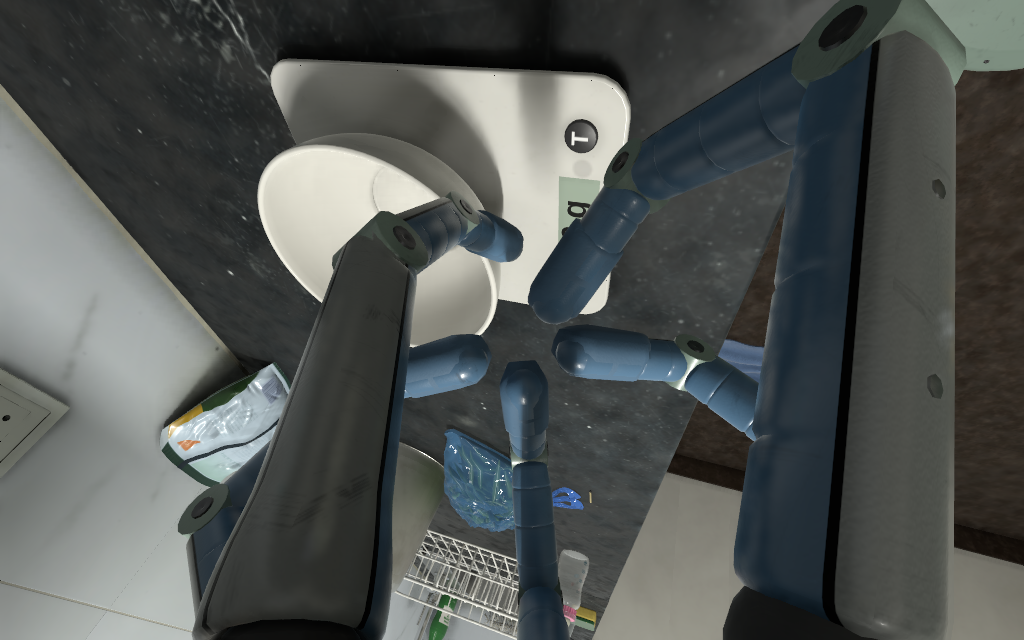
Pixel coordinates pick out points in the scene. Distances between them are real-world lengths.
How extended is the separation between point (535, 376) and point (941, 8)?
2.765ft

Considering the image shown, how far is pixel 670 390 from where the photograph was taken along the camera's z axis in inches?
15.97

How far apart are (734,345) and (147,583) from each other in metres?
1.555

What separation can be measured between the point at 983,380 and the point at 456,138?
69.97 inches

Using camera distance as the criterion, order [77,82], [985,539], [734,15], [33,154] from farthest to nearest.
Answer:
1. [985,539]
2. [33,154]
3. [77,82]
4. [734,15]

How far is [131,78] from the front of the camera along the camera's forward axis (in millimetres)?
333

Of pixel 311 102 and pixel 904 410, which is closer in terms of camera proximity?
pixel 904 410

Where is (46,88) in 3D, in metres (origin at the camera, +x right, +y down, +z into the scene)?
(-0.381, -0.189, 0.370)

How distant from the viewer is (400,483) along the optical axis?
68.1 centimetres

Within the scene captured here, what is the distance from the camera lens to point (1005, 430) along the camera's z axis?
4.678 feet

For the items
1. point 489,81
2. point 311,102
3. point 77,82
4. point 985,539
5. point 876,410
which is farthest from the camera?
point 985,539

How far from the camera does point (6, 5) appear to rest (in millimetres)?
320

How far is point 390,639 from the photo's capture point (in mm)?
1457

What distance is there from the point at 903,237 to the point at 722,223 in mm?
252

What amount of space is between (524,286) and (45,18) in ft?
1.266

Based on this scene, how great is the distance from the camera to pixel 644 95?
233 mm

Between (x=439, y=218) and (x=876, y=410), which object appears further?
(x=439, y=218)

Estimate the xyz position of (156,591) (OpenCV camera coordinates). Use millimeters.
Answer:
(-487, 372, 619)

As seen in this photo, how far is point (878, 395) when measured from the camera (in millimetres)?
38

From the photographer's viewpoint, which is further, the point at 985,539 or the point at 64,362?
the point at 985,539

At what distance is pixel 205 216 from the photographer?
17.00 inches

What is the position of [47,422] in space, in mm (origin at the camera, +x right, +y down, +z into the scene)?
(-470, 104, 457)

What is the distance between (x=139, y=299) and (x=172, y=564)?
38.5cm
